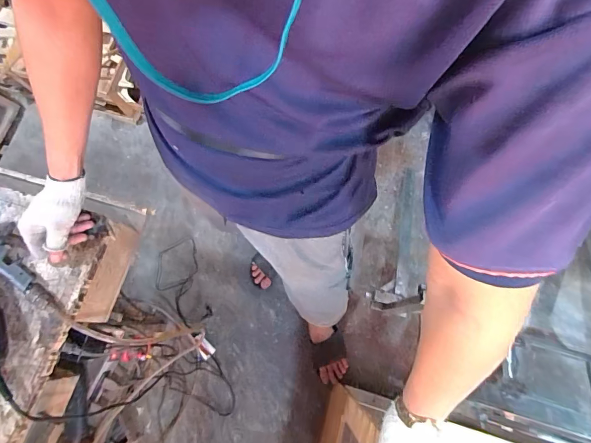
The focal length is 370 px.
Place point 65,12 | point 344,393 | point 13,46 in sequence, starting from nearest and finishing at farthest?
point 65,12, point 344,393, point 13,46

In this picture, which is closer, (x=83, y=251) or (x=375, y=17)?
(x=375, y=17)

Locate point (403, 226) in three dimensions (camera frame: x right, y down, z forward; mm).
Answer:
(346, 8, 1250)

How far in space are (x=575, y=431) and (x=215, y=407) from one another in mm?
927

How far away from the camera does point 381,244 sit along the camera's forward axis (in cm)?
130.8

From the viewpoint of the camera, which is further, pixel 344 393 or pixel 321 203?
pixel 344 393

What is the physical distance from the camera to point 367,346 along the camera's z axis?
4.178 feet

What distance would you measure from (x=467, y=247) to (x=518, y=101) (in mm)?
109

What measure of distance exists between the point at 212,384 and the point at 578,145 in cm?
120.4

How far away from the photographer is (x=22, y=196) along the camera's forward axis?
0.589m

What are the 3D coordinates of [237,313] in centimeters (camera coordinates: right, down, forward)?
(-20.0, 29.9, 126.8)

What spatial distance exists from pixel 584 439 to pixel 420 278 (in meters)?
0.513

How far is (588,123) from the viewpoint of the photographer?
18.5 centimetres

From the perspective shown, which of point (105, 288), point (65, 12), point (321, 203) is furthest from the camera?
point (105, 288)

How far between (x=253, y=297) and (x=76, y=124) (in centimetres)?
92.0

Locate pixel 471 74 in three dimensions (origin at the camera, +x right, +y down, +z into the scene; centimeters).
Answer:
(9.2, -7.8, 19.6)

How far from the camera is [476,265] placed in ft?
0.876

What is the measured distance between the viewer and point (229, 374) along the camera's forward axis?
1209 mm

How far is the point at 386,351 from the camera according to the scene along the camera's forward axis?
1.253m

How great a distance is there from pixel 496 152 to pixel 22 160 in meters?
1.639

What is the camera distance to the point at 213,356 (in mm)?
1212

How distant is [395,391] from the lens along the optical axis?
1189mm

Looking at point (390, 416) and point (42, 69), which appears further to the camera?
point (390, 416)
